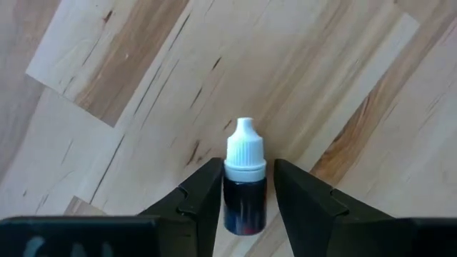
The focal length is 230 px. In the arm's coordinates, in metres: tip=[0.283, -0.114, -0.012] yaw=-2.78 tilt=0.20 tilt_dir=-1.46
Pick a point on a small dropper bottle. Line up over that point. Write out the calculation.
Small dropper bottle: at (245, 178)
Going straight down, the gripper lands at: (251, 171)
Offset right in the image ≈ -0.005 m
Offset up in the image ≈ 0.004 m
Image right, in the arm's axes = (cos(yaw), sin(yaw)) = (cos(-2.78), sin(-2.78)) = (-0.935, -0.354)
Image up, in the arm's axes = (-sin(yaw), cos(yaw)) = (0.354, -0.935)
Move = offset right × image right + offset up × image up = -0.005 × (-0.935, -0.354) + 0.004 × (0.354, -0.935) = (0.006, -0.002) m
Goal = tip + move = (0.283, -0.114) + (0.006, -0.002) = (0.289, -0.116) m
Distance to move = √(0.006² + (-0.002)²) = 0.006 m
Already lined up (within 0.02 m)? 0.006 < 0.02, so yes
